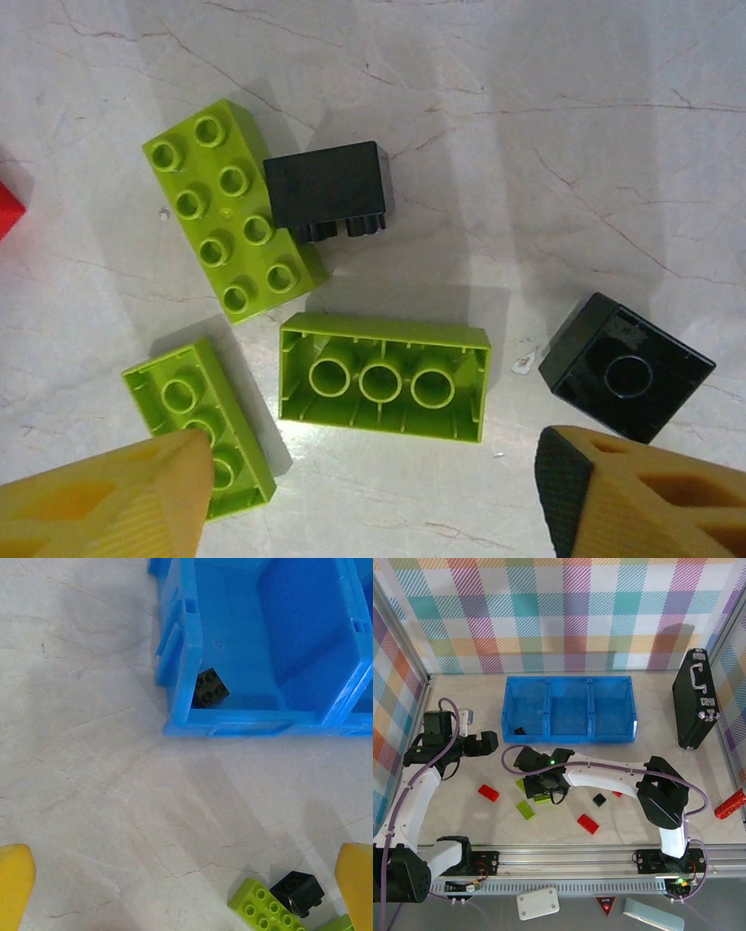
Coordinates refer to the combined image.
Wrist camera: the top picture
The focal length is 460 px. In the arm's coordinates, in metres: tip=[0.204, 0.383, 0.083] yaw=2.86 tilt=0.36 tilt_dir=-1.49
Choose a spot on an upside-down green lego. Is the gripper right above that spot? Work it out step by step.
Upside-down green lego: pixel (385, 375)
Spot straight below the gripper: (395, 374)
Offset right in the image ≈ -0.005 m
Offset up in the image ≈ -0.004 m
Image right, in the arm's axes = (cos(yaw), sin(yaw)) = (cos(2.86), sin(2.86)) = (-0.961, 0.278)
Image up, in the arm's axes = (-sin(yaw), cos(yaw)) = (-0.278, -0.961)
Move = offset right × image right + offset up × image up = -0.005 × (-0.961, 0.278) + (-0.004) × (-0.278, -0.961) = (0.006, 0.002) m
New position = tip + move = (0.204, 0.383) + (0.006, 0.002) = (0.210, 0.385) m
Distance to move = √(0.006² + 0.002²) = 0.006 m
Lined up (within 0.02 m)? 0.006 < 0.02, so yes
